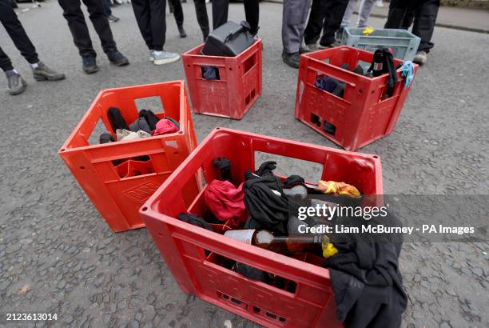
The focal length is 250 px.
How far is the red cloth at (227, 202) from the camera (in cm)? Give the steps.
Edge pixels: (227, 180), (227, 224)
Real size ≈ 18.9 cm
Size in pixels = 224 - 180 = 44 px
Distance = focal length · real size / size in pixels = 250 · 18.9 / 44 = 107.4 cm
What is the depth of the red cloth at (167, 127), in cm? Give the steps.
Edge pixels: (152, 131), (179, 127)
Real size ≈ 13.5 cm
Size in pixels = √((179 - 152)² + (131 - 127)²) = 27 px
Distance = focal length · real size / size in pixels = 250 · 13.5 / 27 = 125.0 cm
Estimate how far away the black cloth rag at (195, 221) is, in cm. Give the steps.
Edge pixels: (177, 216), (213, 227)
Real size ≈ 13.5 cm
Size in pixels = √((213 - 177)² + (227 - 216)²) = 38 px
Distance = focal length · real size / size in pixels = 250 · 13.5 / 38 = 88.8 cm
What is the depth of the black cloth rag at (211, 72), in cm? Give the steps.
Edge pixels: (202, 72), (219, 72)
Real size ≈ 13.7 cm
Size in pixels = 219 - 202 = 17 px
Distance = focal length · real size / size in pixels = 250 · 13.7 / 17 = 201.5 cm
